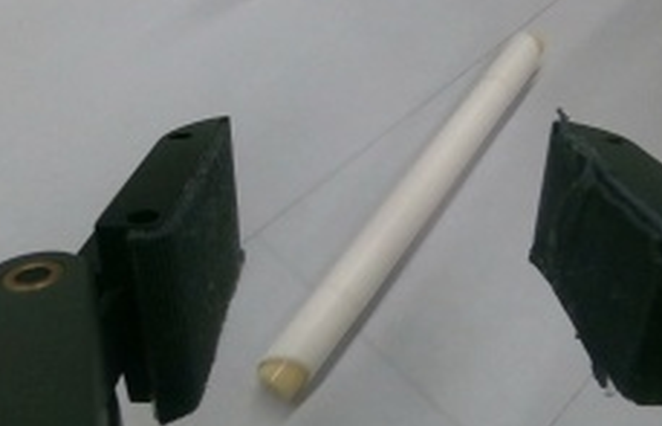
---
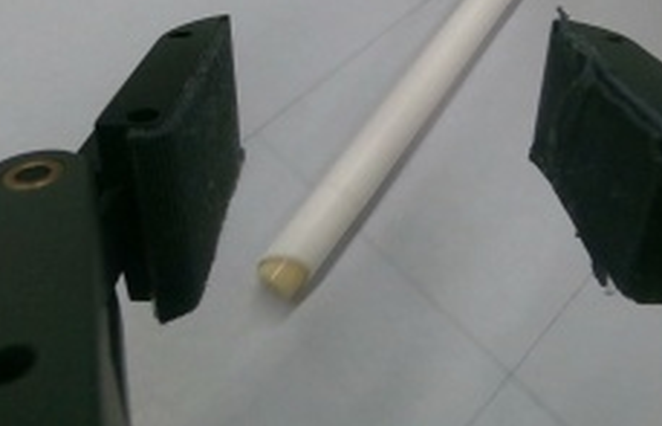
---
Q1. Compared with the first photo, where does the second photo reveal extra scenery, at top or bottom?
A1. bottom

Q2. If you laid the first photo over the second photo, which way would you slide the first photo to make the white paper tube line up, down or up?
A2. up

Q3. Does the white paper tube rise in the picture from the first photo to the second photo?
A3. yes

